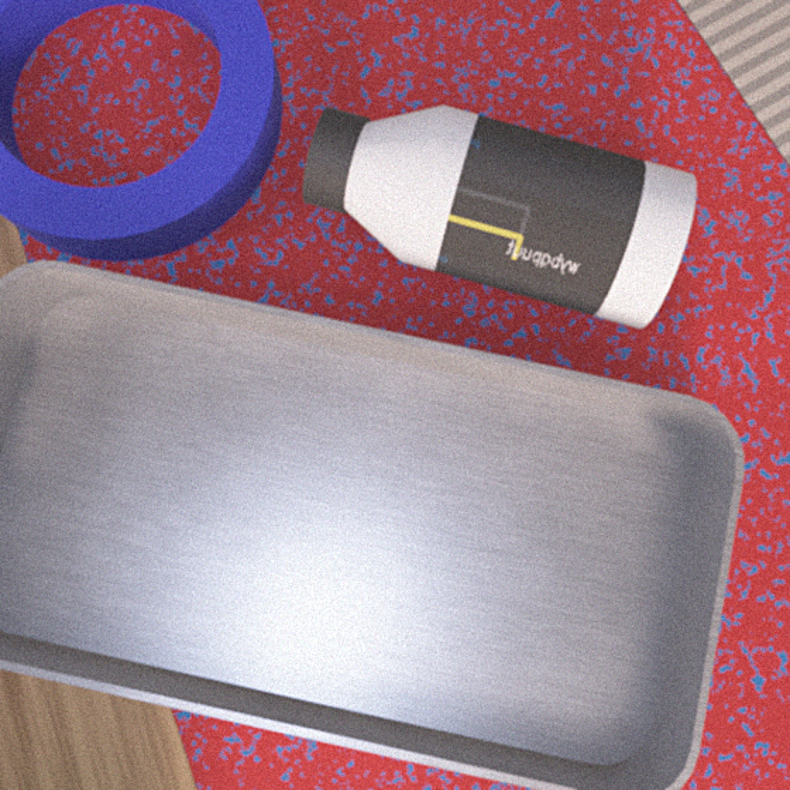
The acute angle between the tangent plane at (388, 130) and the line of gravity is 53°.
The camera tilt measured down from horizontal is 82°.
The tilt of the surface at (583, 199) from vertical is 88°.
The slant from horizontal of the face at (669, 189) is 25°.
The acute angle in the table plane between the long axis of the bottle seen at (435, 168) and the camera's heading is 77°.
